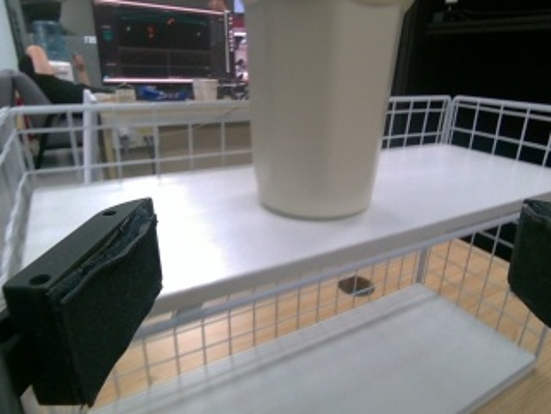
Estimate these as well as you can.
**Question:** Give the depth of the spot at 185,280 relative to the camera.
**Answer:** roughly 14.8 centimetres

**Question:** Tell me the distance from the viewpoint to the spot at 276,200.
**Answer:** roughly 20.8 centimetres

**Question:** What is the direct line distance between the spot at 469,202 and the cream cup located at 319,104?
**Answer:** roughly 12.4 centimetres

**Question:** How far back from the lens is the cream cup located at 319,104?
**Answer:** roughly 17.7 centimetres

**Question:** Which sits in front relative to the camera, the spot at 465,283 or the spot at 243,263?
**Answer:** the spot at 243,263

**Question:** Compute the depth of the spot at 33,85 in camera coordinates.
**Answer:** roughly 315.8 centimetres

